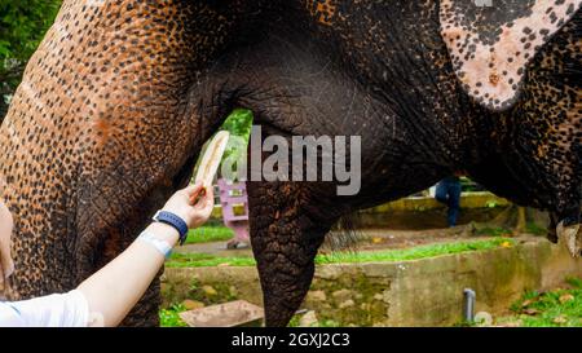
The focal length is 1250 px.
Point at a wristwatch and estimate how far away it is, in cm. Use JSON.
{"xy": [172, 223], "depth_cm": 216.1}
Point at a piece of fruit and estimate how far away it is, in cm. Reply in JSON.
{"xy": [212, 159], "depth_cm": 240.6}
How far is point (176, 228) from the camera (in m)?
2.159
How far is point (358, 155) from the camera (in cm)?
274.4
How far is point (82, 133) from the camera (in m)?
2.437
